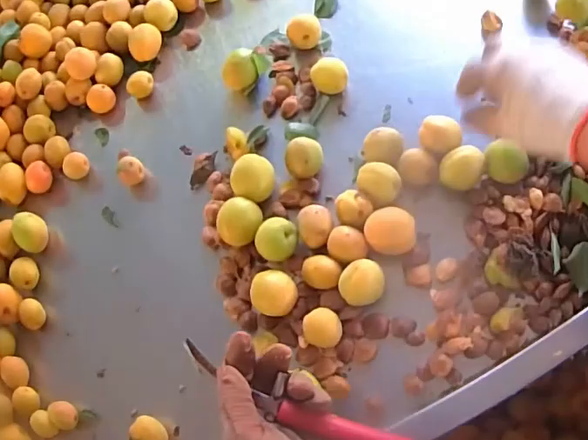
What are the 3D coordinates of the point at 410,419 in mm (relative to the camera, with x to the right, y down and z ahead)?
(83, 162, 402)

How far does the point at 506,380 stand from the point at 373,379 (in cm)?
12.8

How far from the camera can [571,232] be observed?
45.5cm

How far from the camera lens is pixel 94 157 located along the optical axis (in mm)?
651

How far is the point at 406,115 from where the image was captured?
574 millimetres

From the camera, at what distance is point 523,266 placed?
18.27 inches

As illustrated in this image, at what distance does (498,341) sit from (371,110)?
29.2 cm

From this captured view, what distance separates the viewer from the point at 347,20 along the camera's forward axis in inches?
25.55

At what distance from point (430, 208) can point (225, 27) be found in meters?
0.375

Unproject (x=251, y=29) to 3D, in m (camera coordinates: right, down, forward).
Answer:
(-0.062, -0.244, 0.673)

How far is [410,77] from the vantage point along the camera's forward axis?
0.594 m

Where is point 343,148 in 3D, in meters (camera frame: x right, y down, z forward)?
(0.056, -0.080, 0.597)

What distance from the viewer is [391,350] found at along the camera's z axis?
48.0 cm

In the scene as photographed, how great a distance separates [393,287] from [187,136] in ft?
0.970

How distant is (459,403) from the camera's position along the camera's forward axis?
1.308 ft

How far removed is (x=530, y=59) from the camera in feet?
1.197
